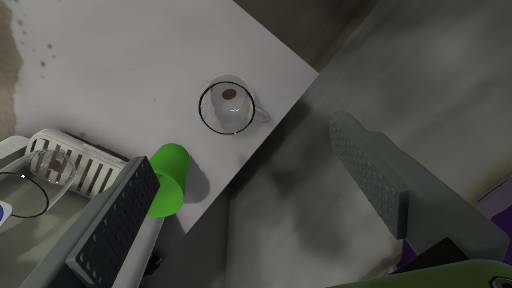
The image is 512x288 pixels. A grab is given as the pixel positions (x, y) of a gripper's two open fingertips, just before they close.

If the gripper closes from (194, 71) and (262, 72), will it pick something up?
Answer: No

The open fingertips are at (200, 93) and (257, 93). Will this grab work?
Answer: Yes

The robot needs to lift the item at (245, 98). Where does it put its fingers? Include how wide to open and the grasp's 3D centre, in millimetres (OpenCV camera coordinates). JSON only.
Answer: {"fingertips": [[199, 88], [257, 98]], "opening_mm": 90, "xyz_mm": [-41, -77, 387]}

